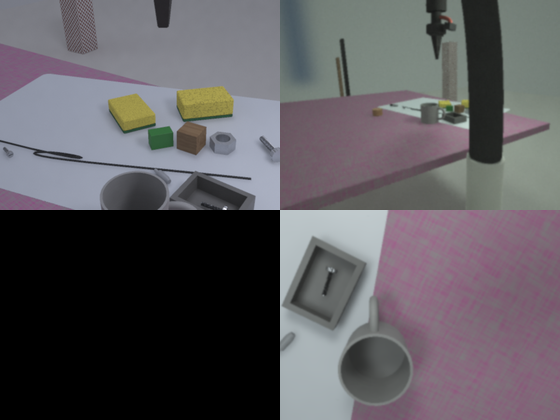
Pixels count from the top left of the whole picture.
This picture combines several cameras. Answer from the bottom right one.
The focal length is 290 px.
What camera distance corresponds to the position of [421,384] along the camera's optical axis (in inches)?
15.40

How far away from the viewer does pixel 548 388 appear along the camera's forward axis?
0.416 metres

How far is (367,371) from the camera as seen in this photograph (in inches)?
14.72

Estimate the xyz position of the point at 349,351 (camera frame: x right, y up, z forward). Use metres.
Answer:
(-0.092, -0.048, 0.367)

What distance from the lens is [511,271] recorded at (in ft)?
1.265

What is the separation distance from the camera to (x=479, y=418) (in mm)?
409

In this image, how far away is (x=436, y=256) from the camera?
14.55 inches

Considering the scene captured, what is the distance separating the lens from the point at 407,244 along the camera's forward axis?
1.189 feet

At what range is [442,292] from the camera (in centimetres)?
37.7
